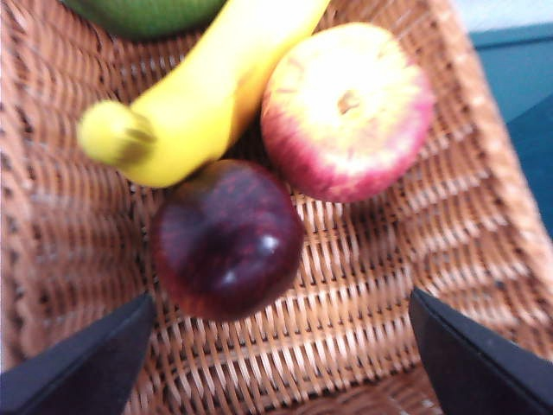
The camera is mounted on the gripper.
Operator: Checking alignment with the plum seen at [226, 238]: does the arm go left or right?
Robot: Left
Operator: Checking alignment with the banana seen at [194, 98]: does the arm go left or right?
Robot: Left
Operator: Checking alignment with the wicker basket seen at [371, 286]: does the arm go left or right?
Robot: Right
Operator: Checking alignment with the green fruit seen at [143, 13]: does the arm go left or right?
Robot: Left
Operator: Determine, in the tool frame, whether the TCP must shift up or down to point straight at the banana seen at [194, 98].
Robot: Up
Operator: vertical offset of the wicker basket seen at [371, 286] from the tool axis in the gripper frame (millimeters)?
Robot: 35 millimeters down
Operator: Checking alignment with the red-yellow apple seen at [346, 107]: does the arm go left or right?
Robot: Right
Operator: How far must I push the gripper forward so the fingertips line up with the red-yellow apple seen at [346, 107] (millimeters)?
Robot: 47 millimeters
